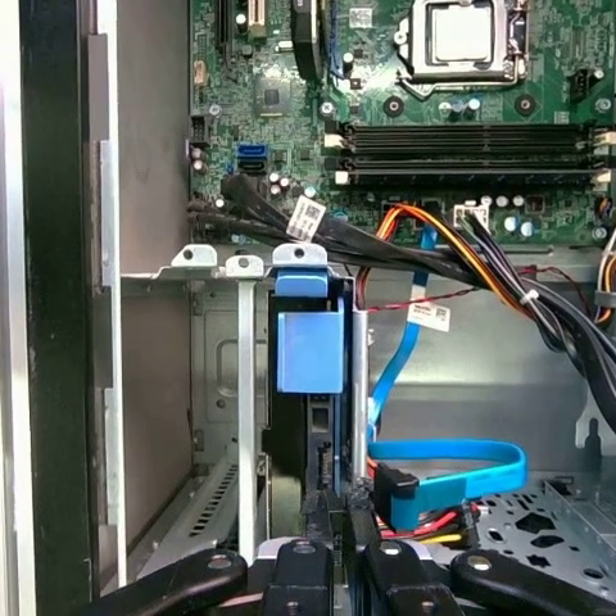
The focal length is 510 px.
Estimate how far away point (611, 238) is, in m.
0.281
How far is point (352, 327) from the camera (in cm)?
17.5
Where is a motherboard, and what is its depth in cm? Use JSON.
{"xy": [453, 108], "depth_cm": 28.7}
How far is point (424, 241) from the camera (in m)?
0.262
